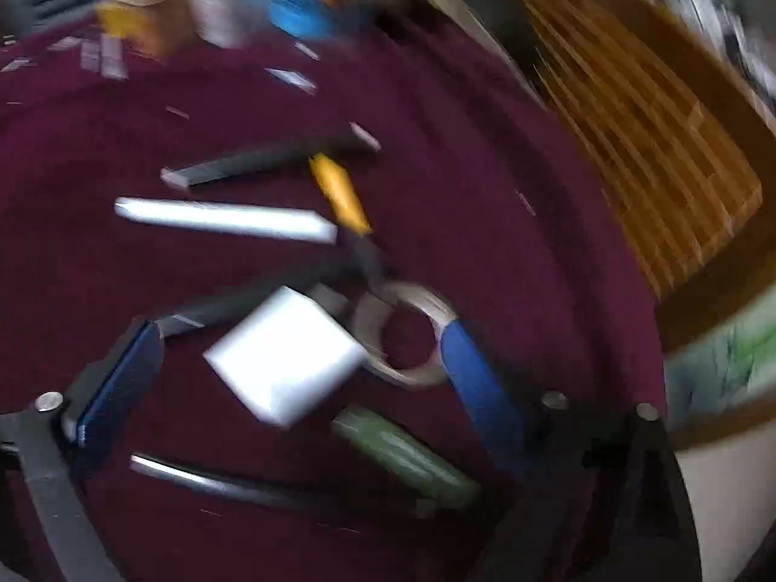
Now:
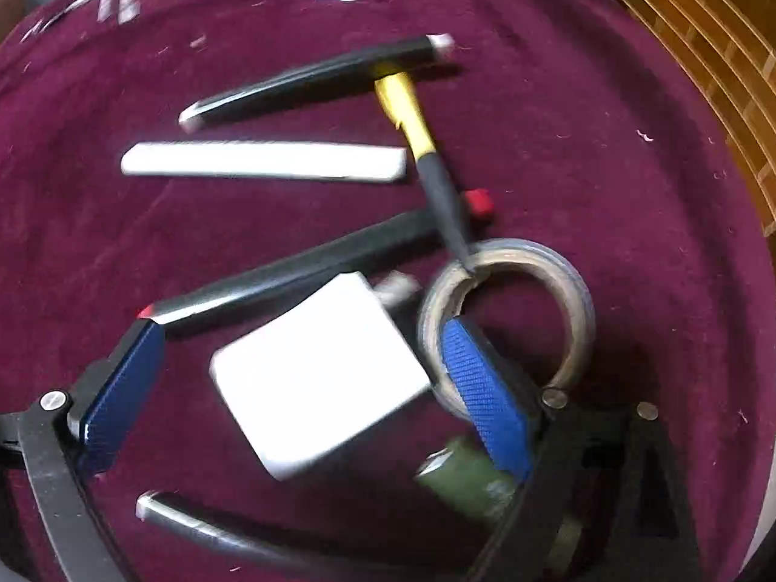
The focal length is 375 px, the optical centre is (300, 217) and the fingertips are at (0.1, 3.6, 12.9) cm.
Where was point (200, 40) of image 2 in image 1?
[176, 108]
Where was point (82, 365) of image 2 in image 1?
[78, 369]
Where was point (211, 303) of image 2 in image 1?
[194, 316]
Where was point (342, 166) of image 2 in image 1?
[292, 226]
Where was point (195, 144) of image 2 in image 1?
[178, 202]
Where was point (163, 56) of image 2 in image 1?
[145, 118]
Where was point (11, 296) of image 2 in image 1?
[11, 313]
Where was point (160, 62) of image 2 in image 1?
[142, 123]
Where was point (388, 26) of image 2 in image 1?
[332, 116]
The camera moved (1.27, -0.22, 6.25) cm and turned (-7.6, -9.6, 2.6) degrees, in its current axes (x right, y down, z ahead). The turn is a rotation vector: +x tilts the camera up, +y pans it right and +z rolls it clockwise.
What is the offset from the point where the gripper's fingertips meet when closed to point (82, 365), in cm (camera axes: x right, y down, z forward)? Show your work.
Same point in image 1: (78, 369)
Lens distortion: noticeable, but triangulation still works here
Corrected for the turn = (78, 369) rotated by (7.6, 9.6, -2.6) degrees = (168, 312)
Shift in x = 168 − 82 = 86 px
Pixels from centre = 168 − 300 = -132 px
Depth = (focal length × move right − pixels from centre × move ahead) / shift = (375 × 1.27 − (-132) × 6.25) / 86 = (476.25 − (-825)) / 86 = 1301.25 / 86 = 15.1 cm
Right of the camera ≈ -10.7 cm
Down from the camera ≈ 7.3 cm
From the fingertips = (right, down, depth) − fingertips = (-10.7, 7.3, 15.1) − (0.1, 3.6, 12.9) = (-10.8, 3.7, 2.2) cm
Would closing now pinch that exact spot? no
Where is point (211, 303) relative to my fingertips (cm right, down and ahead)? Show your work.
Same point in image 1: (194, 316)
Lens distortion: too large to triangulate
Estimated depth ≈ 13.6 cm
Right of the camera ≈ -3.4 cm
Down from the camera ≈ 3.2 cm
From the fingertips = (right, down, depth) − fingertips = (-3.4, 3.2, 13.6) − (0.1, 3.6, 12.9) = (-3.5, -0.4, 0.7) cm
Would closing now pinch that exact spot? maybe
